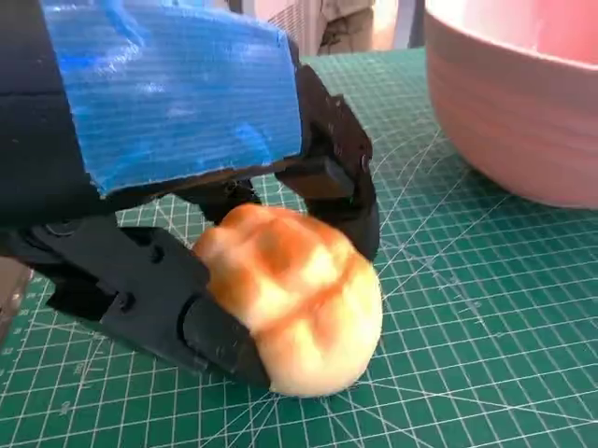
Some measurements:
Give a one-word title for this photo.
Grasping

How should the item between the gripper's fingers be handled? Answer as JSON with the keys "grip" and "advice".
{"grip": "gentle", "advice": "Hold it lightly around its sides so it isn't squashed, and lower it slowly before letting go."}

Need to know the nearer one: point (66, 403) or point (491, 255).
point (66, 403)

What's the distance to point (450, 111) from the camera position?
20.0 centimetres

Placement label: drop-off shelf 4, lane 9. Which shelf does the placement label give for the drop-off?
The label gives shelf 4 for the drop-off.

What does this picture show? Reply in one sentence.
A black robotic gripper with blue tape on it is holding a golden-brown bun above a green gridded mat, with a pink bowl nearby.

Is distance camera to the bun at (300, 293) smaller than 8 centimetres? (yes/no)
no

